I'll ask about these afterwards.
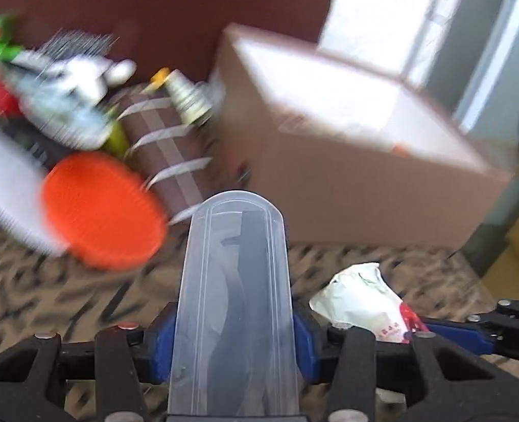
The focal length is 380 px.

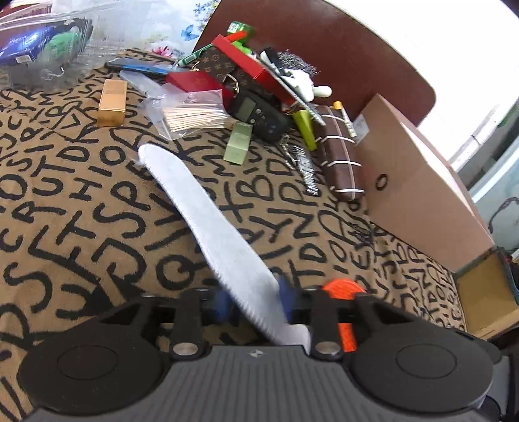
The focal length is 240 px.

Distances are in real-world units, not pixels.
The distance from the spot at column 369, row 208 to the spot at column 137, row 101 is 34.7 cm.
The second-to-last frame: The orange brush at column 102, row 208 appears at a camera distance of 28.9 cm.
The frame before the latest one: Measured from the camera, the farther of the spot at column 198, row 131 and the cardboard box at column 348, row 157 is the spot at column 198, row 131.
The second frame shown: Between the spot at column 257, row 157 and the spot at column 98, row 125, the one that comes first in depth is the spot at column 98, row 125.
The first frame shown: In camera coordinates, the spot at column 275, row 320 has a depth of 11.9 cm.
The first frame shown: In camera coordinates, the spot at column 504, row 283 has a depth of 100.3 cm.
